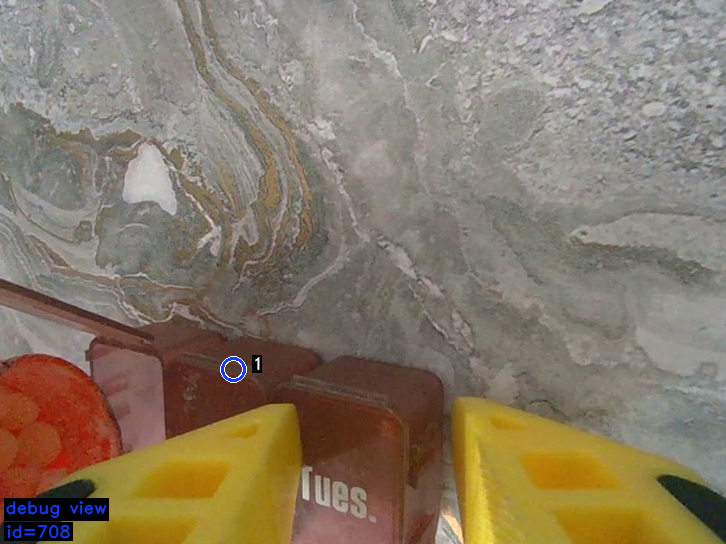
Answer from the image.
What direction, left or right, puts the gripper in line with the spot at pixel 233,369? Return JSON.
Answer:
{"answer": "left"}
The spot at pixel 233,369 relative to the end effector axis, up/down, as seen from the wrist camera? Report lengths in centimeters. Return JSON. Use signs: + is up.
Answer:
{"up_cm": 0.3}
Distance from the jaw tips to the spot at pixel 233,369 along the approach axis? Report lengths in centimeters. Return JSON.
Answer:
{"answer_cm": 1.2}
